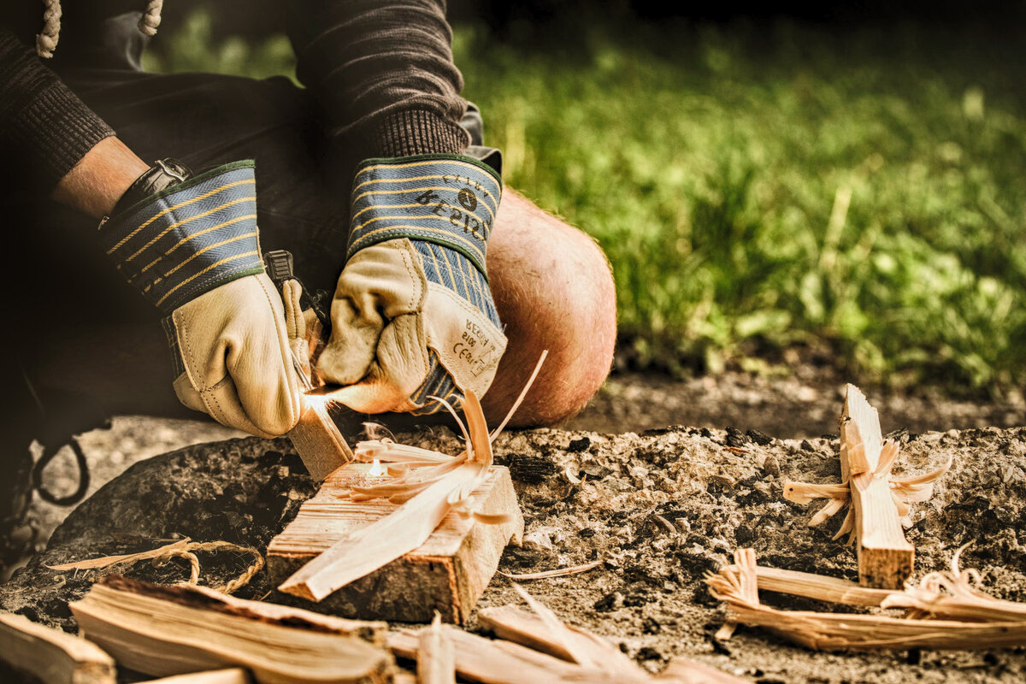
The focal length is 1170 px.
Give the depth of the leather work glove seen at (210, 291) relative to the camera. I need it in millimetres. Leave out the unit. 785
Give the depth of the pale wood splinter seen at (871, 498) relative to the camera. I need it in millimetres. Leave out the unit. 790
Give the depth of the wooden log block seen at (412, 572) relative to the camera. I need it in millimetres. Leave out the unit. 730
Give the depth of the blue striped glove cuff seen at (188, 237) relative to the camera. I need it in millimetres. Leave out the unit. 784
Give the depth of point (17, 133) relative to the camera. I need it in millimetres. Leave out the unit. 826
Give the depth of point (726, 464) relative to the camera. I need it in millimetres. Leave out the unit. 901
